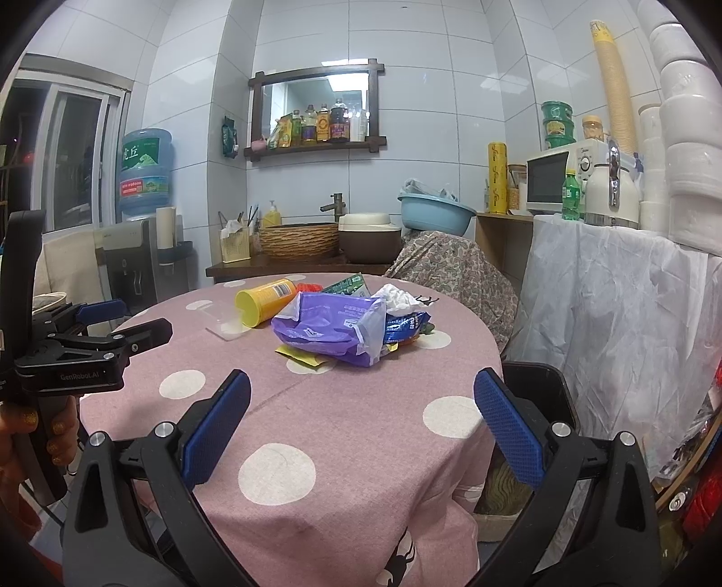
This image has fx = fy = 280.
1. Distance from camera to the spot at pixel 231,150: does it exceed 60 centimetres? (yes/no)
Yes.
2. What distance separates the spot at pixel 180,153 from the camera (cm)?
97.8
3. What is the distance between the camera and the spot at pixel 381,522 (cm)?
16.2
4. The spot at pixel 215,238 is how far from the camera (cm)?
113.8
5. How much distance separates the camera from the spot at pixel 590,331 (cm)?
47.3
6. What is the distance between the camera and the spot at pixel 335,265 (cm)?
103.7
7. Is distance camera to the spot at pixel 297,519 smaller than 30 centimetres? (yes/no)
Yes.
